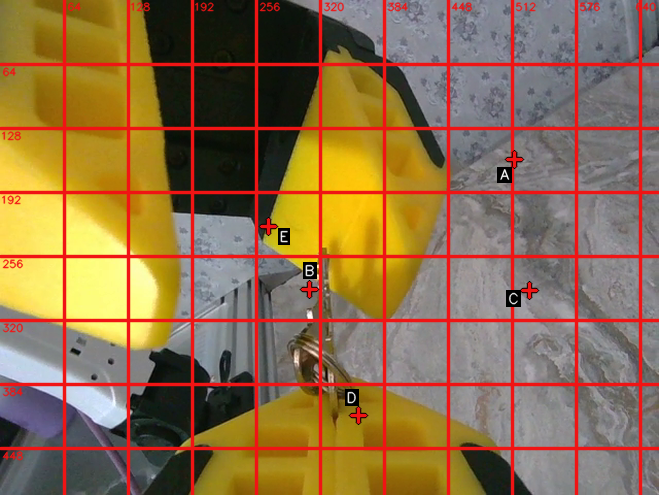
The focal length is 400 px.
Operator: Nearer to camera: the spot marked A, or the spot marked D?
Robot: The spot marked D.
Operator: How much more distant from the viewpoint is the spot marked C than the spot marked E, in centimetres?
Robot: Roughly 26.9 cm.
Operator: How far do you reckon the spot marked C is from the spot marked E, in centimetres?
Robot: Roughly 34.9 cm.
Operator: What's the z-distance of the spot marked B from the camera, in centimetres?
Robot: Roughly 60.0 cm.
